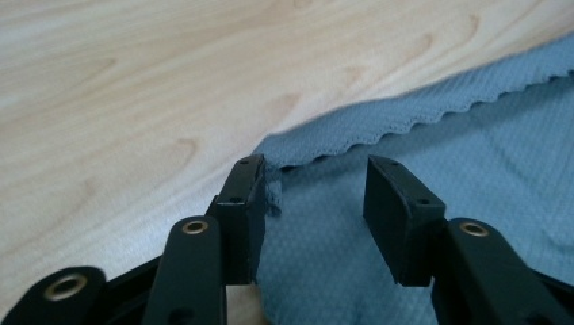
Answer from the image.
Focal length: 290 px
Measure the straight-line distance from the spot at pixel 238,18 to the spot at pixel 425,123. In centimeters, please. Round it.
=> Just about 11 cm.
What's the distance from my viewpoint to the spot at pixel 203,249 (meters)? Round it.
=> I'd say 0.06 m.
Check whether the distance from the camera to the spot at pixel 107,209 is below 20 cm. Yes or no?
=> yes
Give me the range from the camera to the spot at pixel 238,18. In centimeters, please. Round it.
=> That's 16 cm.
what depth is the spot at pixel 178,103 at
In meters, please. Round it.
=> I'd estimate 0.13 m.
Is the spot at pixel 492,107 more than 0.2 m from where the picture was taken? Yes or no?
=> no
